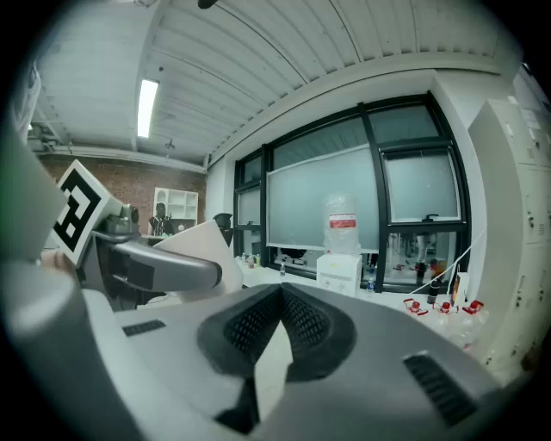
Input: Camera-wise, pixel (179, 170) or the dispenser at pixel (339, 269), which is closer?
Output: dispenser at pixel (339, 269)
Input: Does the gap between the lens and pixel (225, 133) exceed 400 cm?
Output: No
